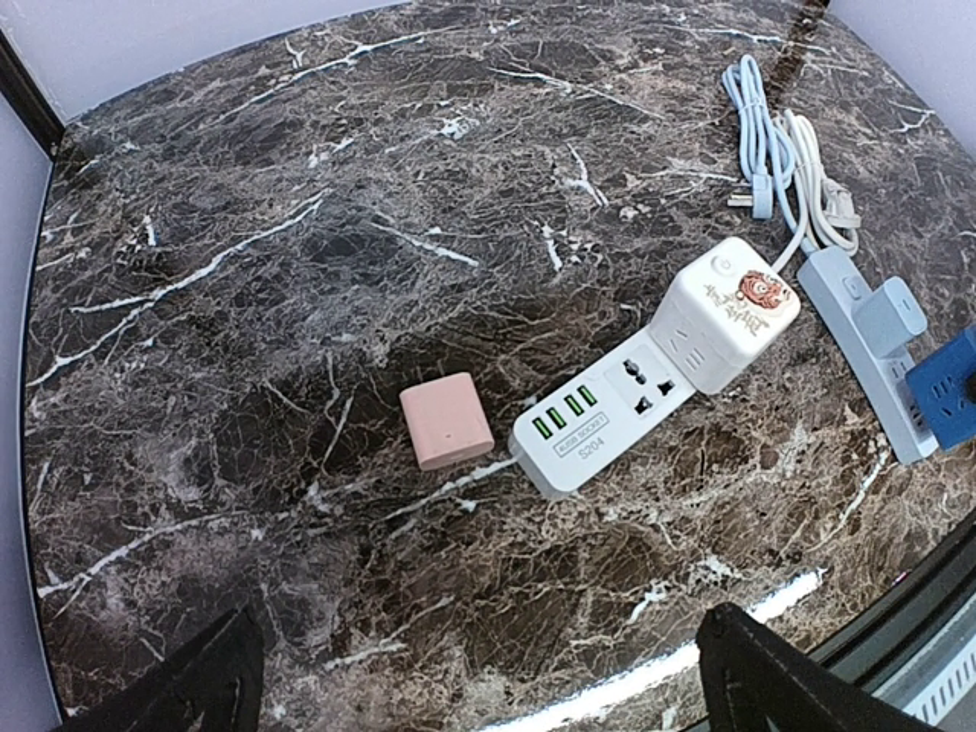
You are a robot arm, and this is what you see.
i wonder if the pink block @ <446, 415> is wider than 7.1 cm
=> No.
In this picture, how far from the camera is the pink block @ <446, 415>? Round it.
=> Approx. 28 cm.
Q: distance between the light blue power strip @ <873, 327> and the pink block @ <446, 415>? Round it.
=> Approx. 29 cm.
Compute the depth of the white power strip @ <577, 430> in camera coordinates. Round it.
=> Approx. 27 cm.
